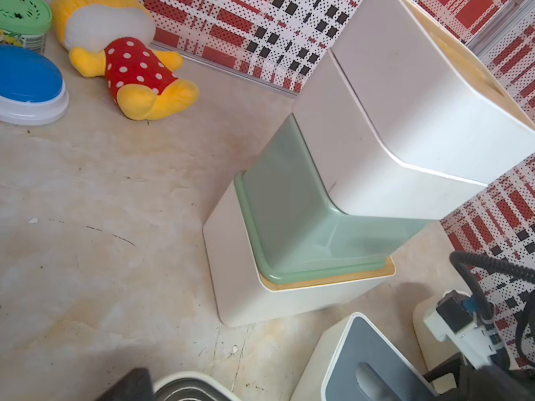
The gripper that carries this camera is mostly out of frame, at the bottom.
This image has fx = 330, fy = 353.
left or right of the jaws: the white box seen at (448, 120) Answer: Right.
Distance from the jaw tips to the white box seen at (448, 120) along the approach axis in inches? No need to be exact. Answer: 6 in.
